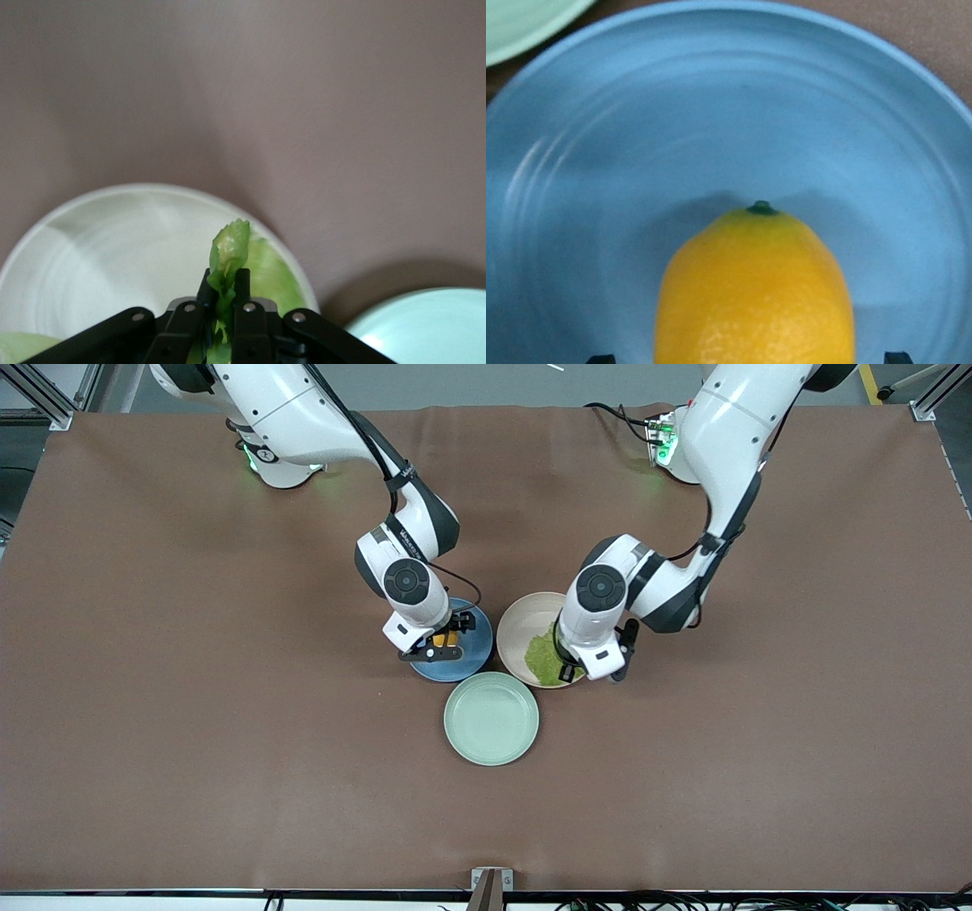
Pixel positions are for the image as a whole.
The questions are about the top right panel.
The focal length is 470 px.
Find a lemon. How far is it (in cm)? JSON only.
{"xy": [754, 324], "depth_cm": 11.8}
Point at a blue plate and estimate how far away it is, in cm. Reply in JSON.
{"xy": [754, 93], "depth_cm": 14.7}
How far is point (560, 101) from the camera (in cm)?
14.3
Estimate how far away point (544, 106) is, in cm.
14.2
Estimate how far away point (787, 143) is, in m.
0.15
